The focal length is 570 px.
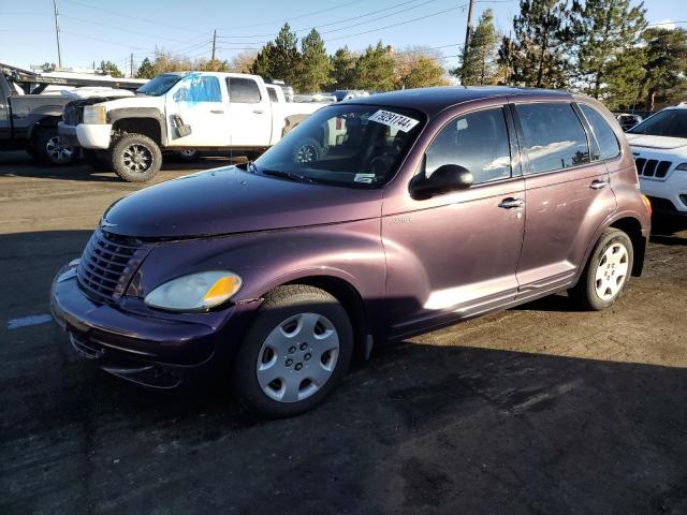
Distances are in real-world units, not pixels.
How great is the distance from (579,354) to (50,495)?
3.29 m

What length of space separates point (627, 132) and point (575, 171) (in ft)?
17.3

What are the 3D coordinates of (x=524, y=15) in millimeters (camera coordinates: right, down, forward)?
(10106, -13525, 31766)

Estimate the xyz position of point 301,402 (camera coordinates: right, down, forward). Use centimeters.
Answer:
(-23, 78, 306)

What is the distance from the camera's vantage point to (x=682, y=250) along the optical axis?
6828 mm

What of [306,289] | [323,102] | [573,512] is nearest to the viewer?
[573,512]

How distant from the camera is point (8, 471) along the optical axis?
102 inches

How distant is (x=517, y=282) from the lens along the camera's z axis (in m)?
3.96

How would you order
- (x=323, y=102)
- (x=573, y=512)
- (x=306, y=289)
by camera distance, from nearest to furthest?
(x=573, y=512) → (x=306, y=289) → (x=323, y=102)

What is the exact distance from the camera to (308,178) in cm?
354

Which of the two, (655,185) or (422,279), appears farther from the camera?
(655,185)

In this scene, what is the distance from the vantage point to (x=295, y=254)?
2.89 m

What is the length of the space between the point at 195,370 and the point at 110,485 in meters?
0.61

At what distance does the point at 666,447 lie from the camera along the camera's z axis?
291 centimetres

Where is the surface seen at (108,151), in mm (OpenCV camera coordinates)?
(-4309, -1943, 10445)

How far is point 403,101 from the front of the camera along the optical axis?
3.85 m

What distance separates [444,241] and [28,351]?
9.19 ft

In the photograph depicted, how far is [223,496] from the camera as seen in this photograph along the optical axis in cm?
247

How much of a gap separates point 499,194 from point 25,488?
10.0 feet

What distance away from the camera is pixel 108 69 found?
75.2m

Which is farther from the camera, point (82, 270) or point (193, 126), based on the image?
point (193, 126)

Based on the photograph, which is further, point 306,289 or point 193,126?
point 193,126

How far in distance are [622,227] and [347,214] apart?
287 cm
